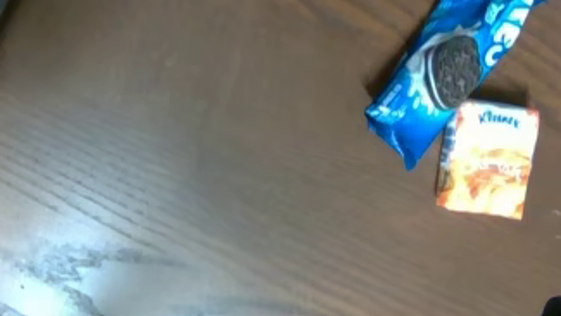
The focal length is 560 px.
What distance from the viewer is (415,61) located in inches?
13.76

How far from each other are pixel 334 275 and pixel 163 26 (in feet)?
0.663

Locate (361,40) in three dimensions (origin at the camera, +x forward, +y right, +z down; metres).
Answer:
(0.371, 0.053, -0.078)

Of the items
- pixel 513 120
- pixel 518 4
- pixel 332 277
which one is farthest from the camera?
pixel 332 277

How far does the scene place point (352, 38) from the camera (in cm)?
37.0

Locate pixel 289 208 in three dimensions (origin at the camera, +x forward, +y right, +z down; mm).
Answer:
(380, 5, 33)

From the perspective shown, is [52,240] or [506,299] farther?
[506,299]

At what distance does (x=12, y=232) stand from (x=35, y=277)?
0.033 metres

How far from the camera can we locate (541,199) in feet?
1.335

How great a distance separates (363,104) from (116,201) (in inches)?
6.87

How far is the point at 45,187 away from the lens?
35.4 cm

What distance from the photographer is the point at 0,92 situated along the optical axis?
0.341m

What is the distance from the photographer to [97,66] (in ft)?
1.141

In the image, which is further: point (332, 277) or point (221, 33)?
point (332, 277)

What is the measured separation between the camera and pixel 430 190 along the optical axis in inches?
15.49

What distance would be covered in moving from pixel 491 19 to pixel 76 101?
26.3 cm

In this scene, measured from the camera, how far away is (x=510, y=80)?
39.1 cm

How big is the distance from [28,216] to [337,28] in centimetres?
23.4

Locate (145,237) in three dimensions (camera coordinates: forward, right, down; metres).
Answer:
(0.368, -0.089, 0.052)

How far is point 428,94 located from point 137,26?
0.614ft

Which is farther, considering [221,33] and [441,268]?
[441,268]

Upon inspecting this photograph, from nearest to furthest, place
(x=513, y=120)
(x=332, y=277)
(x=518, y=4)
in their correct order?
(x=518, y=4)
(x=513, y=120)
(x=332, y=277)

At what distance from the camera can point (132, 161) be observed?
0.360 m
